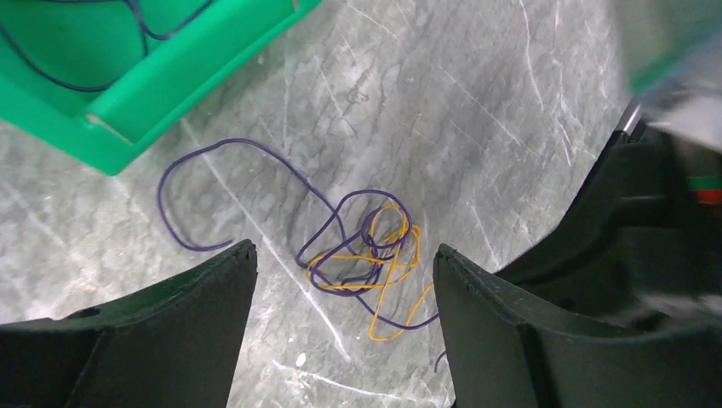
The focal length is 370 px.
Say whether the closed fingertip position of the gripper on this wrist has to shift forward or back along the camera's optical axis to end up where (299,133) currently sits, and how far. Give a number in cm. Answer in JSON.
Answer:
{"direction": "forward", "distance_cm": 5.1}

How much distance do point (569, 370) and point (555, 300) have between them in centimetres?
8.9

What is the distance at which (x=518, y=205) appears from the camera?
27.6cm

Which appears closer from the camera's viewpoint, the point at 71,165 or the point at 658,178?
the point at 658,178

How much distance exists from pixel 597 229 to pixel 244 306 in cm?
12.3

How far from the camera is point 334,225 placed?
217 millimetres

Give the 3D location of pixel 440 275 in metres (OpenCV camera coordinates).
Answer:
(0.030, 0.026, 0.136)

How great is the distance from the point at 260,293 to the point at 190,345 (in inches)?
4.56

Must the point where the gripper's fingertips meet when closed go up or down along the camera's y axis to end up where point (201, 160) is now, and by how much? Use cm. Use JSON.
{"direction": "up", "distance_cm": 4.0}

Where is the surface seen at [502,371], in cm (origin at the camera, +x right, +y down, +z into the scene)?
(3.0, 3.5, 7.7)

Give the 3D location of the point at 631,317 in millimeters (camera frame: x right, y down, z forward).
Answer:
(75, 31, 101)

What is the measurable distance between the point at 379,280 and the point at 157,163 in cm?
14.2

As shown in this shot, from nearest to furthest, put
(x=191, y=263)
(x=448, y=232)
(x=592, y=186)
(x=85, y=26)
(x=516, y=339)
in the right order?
(x=516, y=339)
(x=592, y=186)
(x=85, y=26)
(x=191, y=263)
(x=448, y=232)

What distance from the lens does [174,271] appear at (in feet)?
0.607

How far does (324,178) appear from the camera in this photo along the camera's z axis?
0.691 feet

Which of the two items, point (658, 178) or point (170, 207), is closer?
point (658, 178)

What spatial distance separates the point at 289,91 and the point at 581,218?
0.148 meters

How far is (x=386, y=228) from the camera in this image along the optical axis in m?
0.232

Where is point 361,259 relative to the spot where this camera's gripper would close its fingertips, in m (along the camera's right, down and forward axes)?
(0.007, 0.016, 0.079)

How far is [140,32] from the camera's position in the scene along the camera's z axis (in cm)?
16.0

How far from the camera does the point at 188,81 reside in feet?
0.463

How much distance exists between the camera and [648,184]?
0.101 m

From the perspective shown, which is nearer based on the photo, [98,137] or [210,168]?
[98,137]

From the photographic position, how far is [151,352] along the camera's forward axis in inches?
2.92

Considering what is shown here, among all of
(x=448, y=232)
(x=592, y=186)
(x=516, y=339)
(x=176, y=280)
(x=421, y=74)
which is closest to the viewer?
(x=516, y=339)

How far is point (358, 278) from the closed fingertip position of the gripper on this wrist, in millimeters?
84
